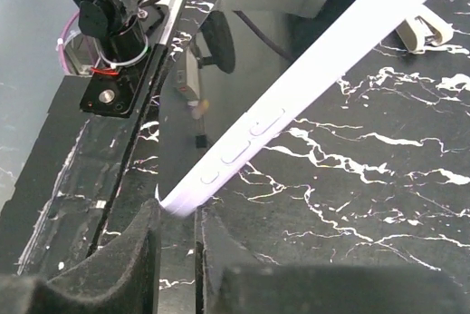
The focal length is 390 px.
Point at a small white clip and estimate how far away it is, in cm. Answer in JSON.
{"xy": [424, 30], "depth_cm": 46.2}
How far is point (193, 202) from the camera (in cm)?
13.2
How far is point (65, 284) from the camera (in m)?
0.073
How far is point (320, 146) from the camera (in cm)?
42.9
